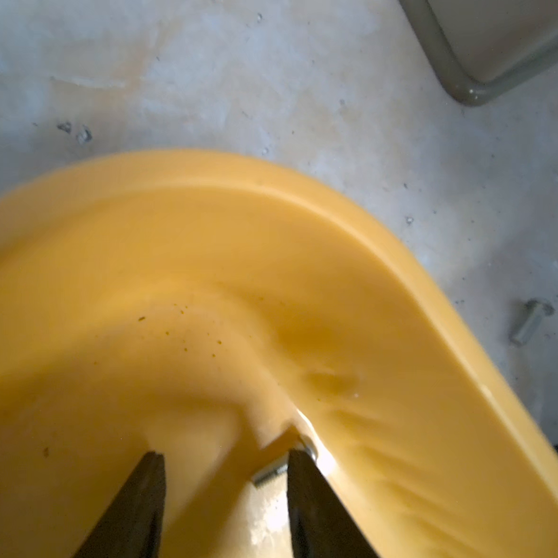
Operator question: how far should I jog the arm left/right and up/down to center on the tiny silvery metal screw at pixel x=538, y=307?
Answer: Right 14.2cm, up 1.2cm
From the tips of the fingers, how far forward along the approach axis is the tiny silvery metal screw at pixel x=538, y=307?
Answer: 6.6cm
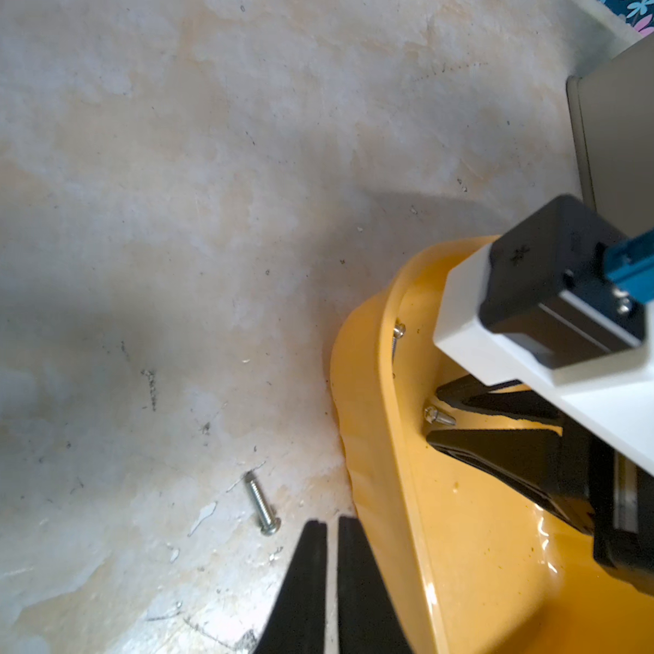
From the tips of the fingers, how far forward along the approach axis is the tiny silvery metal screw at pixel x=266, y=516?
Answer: 4.6cm
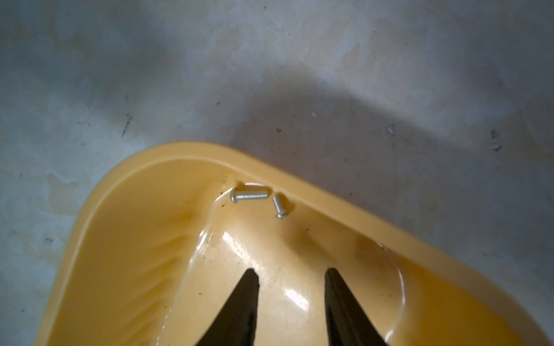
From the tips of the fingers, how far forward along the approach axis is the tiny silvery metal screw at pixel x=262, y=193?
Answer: 4.0cm
